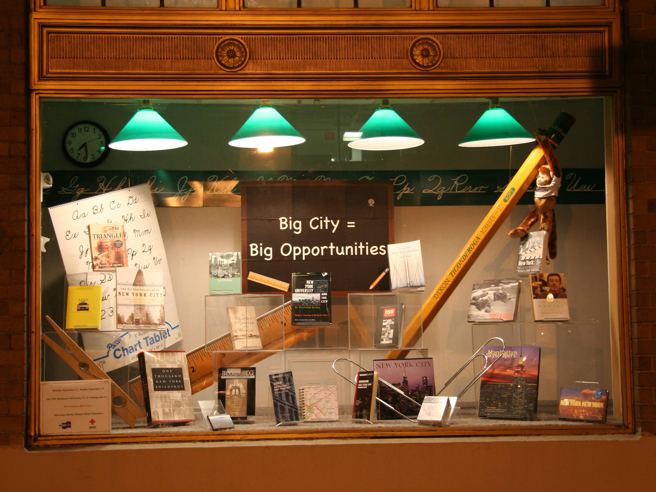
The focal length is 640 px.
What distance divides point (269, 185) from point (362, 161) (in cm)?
58

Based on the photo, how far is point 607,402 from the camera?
3.52 metres

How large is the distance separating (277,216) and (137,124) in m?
0.98

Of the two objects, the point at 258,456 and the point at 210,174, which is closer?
the point at 258,456

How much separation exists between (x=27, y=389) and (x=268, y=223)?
158cm

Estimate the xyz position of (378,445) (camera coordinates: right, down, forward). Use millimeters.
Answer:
(261, 1023, 3295)

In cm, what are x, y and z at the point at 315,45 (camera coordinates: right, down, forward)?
(-7, -110, 352)

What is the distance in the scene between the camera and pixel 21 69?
11.1ft

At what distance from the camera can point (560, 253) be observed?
3813 millimetres

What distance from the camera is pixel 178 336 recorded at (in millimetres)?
3791

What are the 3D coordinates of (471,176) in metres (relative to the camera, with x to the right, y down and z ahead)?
(0.88, -0.43, 3.94)

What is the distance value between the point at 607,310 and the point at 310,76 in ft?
6.91

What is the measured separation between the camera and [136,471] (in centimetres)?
323

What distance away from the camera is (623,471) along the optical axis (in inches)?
131

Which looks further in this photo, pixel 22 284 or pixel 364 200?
pixel 364 200

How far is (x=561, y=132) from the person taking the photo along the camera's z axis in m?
3.82

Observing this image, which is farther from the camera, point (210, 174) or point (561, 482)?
point (210, 174)

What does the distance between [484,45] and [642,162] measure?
107cm

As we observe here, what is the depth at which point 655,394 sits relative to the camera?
11.1 feet

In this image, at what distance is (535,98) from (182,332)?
2458mm

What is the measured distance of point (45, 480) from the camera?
3.21 m
